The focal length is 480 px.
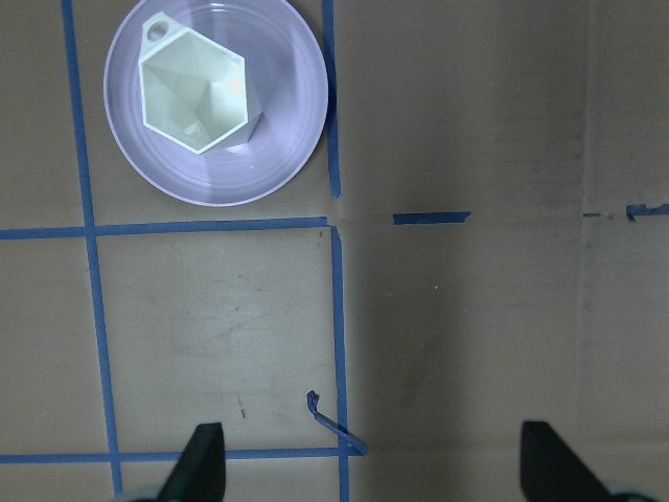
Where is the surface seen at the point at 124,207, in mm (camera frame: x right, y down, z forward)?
(-209, -42, 472)

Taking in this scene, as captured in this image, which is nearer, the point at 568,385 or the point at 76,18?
the point at 76,18

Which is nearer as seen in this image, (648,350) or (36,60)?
(36,60)

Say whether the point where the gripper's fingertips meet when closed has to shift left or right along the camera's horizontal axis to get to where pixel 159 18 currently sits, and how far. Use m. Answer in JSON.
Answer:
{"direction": "left", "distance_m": 0.147}

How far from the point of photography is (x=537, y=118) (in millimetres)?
454

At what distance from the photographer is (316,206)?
46.9 cm

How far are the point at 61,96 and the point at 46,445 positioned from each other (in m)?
0.359

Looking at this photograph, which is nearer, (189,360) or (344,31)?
(344,31)

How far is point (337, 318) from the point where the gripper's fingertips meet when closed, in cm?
32.6

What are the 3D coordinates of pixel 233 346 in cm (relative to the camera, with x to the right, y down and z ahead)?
(-10.7, 9.8, 49.1)

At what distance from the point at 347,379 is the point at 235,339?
12.1 cm

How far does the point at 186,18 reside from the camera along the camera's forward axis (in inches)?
17.19

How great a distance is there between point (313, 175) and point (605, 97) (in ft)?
0.931

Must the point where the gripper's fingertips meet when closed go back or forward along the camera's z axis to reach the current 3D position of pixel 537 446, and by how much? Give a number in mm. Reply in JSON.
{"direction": "back", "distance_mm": 27}

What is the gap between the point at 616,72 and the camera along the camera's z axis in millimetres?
448

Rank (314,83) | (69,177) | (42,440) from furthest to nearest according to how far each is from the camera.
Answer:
(42,440)
(69,177)
(314,83)

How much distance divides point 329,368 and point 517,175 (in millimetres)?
266

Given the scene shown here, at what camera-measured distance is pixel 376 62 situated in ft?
1.469

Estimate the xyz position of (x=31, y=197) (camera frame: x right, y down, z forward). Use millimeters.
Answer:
(-300, -52, 471)

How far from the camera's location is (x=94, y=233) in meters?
0.476

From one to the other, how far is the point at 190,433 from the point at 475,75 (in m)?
0.455

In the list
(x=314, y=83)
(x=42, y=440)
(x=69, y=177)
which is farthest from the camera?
(x=42, y=440)

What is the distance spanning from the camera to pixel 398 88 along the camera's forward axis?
451mm

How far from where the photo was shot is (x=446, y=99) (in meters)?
0.453

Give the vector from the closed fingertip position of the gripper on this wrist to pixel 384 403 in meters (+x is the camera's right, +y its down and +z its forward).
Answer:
(0.035, 0.099, 0.338)

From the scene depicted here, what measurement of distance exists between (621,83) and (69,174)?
0.531 metres

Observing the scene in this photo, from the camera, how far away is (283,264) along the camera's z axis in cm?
47.8
